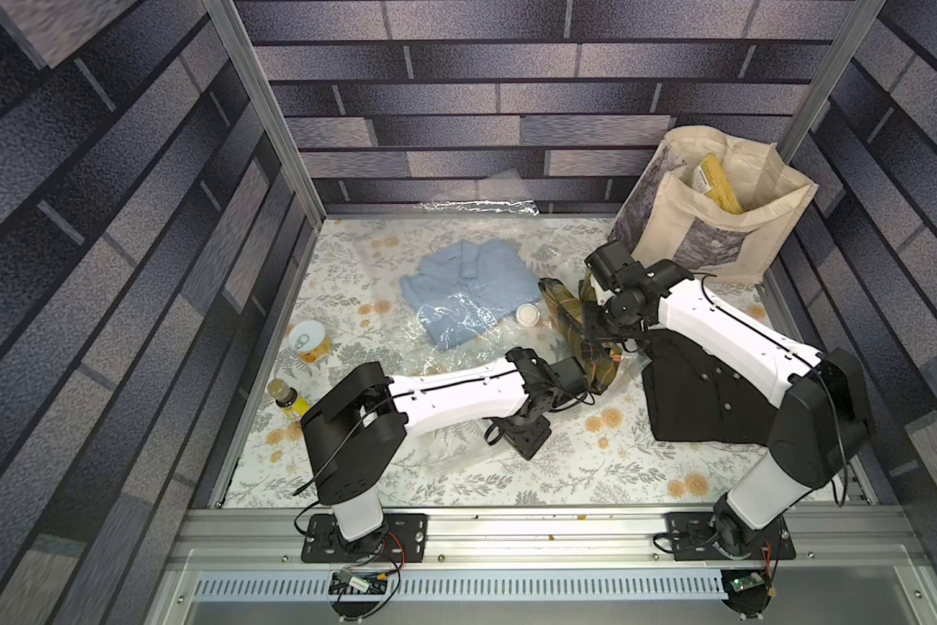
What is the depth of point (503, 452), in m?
0.847
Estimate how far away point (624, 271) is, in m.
0.676
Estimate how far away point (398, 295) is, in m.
1.067
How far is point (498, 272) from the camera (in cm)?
109.2
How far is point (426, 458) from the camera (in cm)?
83.2
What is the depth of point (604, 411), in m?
0.896
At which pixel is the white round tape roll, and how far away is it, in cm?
(306, 337), 93.4 cm
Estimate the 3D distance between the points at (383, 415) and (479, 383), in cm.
11.5
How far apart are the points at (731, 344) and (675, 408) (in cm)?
41.0
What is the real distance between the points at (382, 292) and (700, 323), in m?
0.764
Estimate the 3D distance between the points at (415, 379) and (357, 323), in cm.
57.7
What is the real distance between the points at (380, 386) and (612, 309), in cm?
38.6
